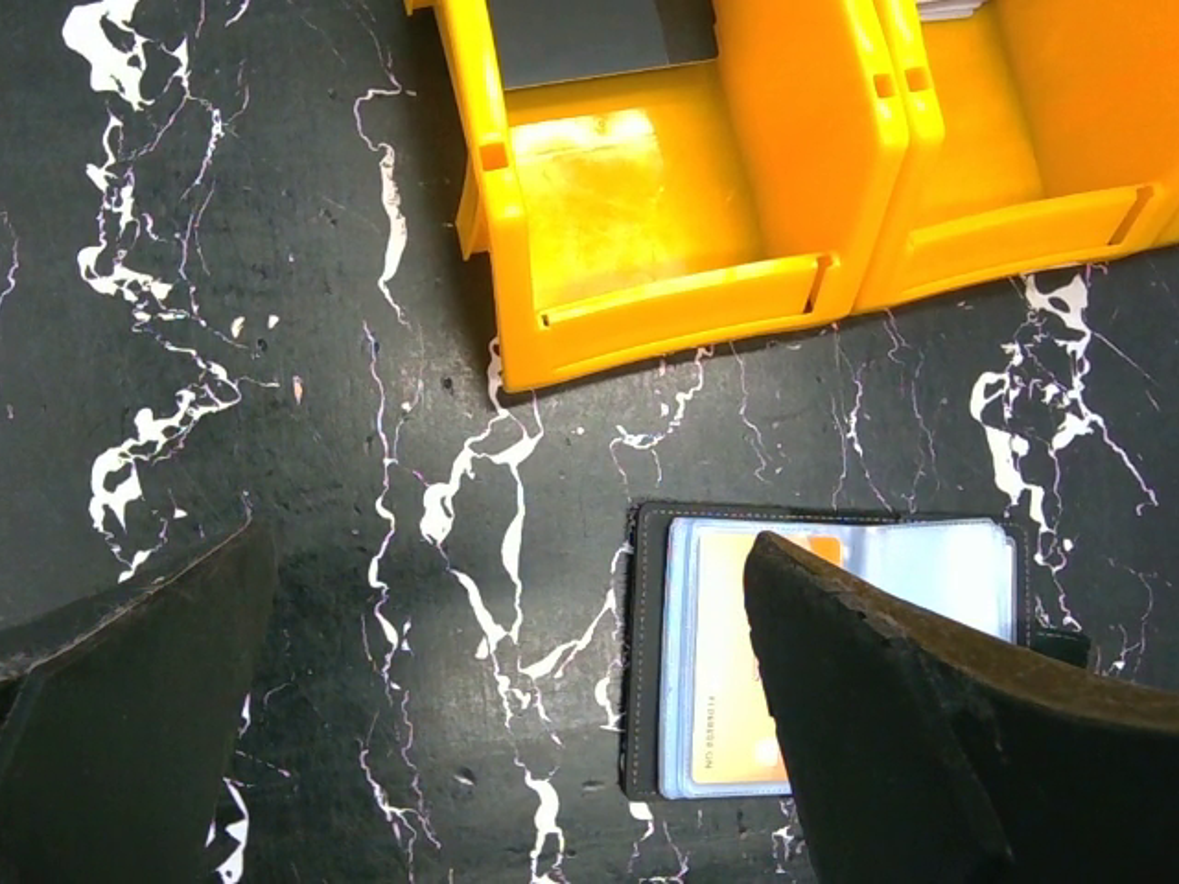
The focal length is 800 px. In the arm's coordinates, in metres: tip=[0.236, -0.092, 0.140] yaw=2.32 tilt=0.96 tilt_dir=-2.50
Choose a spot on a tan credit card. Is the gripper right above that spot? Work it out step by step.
Tan credit card: at (734, 741)
Where the gripper would land: (453, 527)
Error right in the picture ≈ 0.096 m
Error up in the picture ≈ -0.073 m
Picture right, in the arm's axes = (cos(yaw), sin(yaw)) = (cos(2.32), sin(2.32)) = (-0.681, 0.732)
Picture up, in the arm's axes = (-sin(yaw), cos(yaw)) = (-0.732, -0.681)
Move = error right × picture right + error up × picture up = 0.096 × (-0.681, 0.732) + (-0.073) × (-0.732, -0.681) = (-0.012, 0.120) m
New position = tip + move = (0.236, -0.092) + (-0.012, 0.120) = (0.224, 0.028) m
Distance to move = √((-0.012)² + 0.120²) = 0.121 m
Lined up (within 0.02 m)? 0.121 ≥ 0.02, so no
